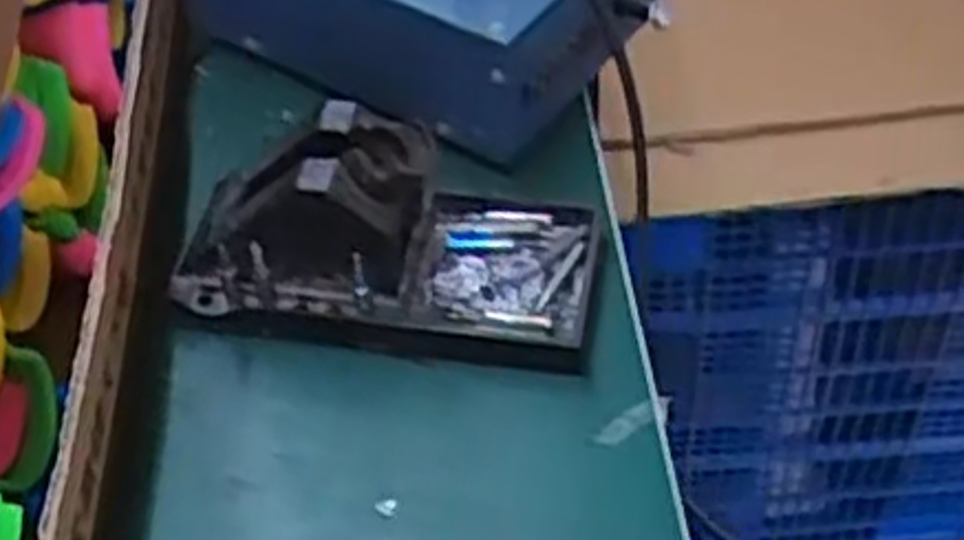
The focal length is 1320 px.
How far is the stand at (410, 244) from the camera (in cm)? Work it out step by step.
Opposite edges: (208, 202), (600, 259)
Actual size: about 14.9 cm
Apparent size = sqrt((600 - 208)^2 + (259 - 202)^2) = 396 px
Distance from the camera = focal length * actual size / apparent size = 1320 * 14.9 / 396 = 49.7 cm
